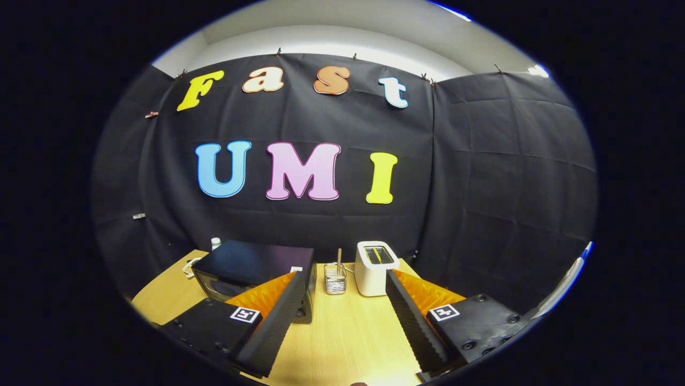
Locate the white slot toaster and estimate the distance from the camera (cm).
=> (374, 267), 51 centimeters
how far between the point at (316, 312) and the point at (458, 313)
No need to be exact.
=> 52 centimeters
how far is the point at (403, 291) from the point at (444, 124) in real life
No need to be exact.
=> 123 centimeters
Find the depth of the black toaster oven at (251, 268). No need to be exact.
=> 38 centimeters
